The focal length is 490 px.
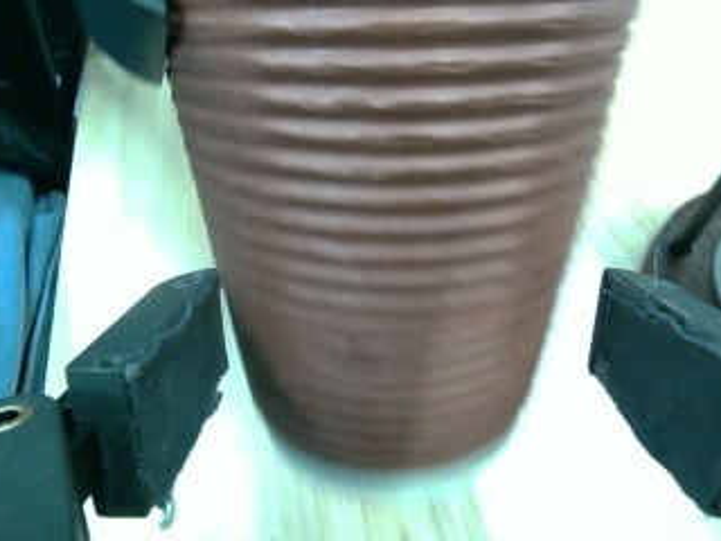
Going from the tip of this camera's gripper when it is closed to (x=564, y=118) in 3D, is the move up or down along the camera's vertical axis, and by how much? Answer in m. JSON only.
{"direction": "up", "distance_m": 0.028}

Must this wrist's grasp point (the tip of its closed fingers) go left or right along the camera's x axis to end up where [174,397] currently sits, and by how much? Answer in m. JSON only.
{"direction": "left", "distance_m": 0.036}

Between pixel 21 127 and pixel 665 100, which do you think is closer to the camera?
pixel 665 100

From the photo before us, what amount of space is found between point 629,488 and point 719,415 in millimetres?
111

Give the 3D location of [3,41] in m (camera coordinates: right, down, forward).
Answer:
(-0.227, -0.145, 0.312)

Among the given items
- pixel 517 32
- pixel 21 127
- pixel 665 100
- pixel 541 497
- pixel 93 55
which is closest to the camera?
pixel 517 32

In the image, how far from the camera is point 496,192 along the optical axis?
0.230 feet

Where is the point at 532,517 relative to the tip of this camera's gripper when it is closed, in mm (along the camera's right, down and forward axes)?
(45, 73, 43)

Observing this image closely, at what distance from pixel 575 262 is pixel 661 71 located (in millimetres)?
134

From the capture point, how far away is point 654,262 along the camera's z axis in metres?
0.185

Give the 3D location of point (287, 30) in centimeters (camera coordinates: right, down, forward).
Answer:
(-0.9, -3.0, 6.1)

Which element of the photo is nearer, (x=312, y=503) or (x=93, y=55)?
(x=312, y=503)

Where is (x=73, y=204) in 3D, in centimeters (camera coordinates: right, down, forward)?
(-14.5, -3.4, 24.8)

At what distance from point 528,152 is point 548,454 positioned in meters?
0.130

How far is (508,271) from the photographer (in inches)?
3.03

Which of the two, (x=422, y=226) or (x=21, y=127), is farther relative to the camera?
(x=21, y=127)

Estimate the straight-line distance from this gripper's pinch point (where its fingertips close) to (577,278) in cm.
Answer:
11.5

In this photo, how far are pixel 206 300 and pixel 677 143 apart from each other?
23.9cm

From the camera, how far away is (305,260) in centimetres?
7.6

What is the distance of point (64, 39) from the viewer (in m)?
0.336

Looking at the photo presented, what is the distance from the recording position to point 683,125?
0.233 metres

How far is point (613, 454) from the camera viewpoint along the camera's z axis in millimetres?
162

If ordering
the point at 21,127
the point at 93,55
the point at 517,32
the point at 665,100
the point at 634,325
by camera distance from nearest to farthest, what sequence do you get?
the point at 517,32 < the point at 634,325 < the point at 665,100 < the point at 21,127 < the point at 93,55

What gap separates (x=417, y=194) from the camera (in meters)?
0.069

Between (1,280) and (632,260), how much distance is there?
0.255m

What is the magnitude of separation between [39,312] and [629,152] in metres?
0.275

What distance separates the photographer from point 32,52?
1.063ft
